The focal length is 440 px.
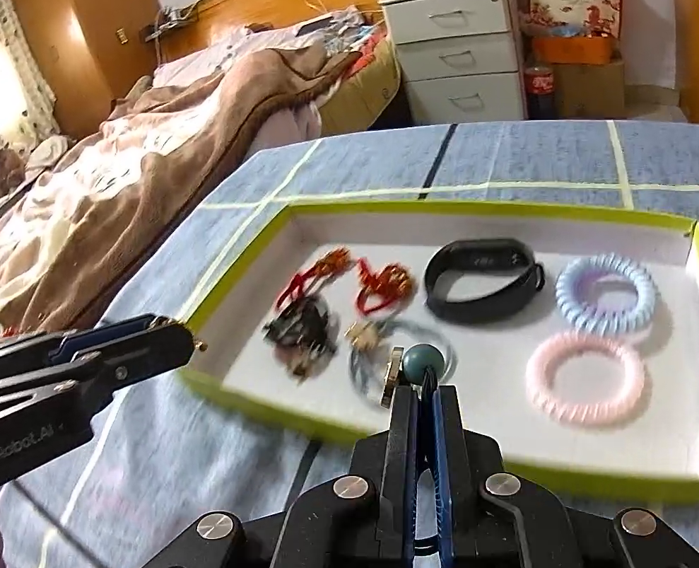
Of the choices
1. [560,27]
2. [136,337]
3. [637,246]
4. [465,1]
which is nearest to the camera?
[136,337]

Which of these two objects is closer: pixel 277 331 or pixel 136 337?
pixel 136 337

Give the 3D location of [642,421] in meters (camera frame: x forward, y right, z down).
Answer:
(0.148, 0.122, 0.060)

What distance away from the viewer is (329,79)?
110.7 centimetres

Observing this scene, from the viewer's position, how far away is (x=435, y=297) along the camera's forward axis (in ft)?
0.740

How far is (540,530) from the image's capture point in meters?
0.058

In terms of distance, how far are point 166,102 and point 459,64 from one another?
3.790 feet

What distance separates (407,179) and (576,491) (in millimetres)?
280

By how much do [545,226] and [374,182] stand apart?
0.570 feet

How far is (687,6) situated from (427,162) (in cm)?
137.8

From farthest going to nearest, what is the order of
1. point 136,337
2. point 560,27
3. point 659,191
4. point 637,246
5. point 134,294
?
point 560,27 → point 134,294 → point 659,191 → point 637,246 → point 136,337

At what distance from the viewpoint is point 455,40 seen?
1159mm

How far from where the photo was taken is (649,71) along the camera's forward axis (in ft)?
4.161

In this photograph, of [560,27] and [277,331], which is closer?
[277,331]

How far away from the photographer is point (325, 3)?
156.8cm

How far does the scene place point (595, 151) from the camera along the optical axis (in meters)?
0.305

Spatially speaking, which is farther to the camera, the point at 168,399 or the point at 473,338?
the point at 168,399

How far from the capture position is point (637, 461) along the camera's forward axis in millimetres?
137

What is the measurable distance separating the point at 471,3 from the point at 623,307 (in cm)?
121.4

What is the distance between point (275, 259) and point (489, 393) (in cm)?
18.4

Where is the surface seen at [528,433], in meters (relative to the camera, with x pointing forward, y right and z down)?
(0.166, 0.074, 0.064)

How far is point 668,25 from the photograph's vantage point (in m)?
1.101

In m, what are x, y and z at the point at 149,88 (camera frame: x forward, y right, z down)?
(1.939, -1.078, -0.997)
